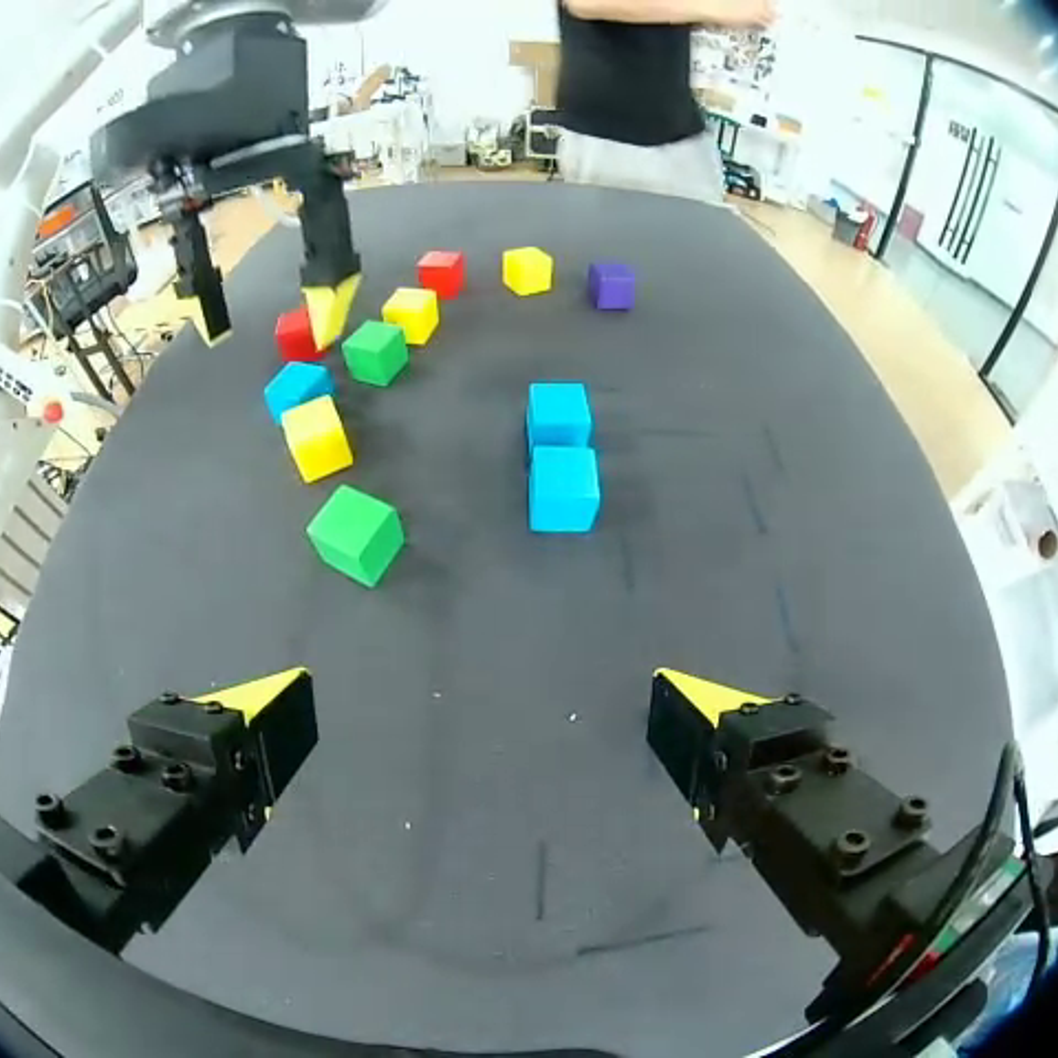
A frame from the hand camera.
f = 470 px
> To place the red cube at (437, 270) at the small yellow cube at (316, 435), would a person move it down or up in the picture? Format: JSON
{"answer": "down"}
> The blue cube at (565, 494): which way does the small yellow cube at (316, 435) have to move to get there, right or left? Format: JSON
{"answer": "right"}
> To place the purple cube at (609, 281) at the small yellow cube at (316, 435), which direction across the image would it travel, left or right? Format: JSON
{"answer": "left"}
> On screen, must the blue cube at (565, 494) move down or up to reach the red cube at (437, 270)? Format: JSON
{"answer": "up"}
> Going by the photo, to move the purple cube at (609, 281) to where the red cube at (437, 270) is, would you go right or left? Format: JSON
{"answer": "left"}
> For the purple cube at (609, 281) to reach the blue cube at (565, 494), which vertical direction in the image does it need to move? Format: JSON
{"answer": "down"}
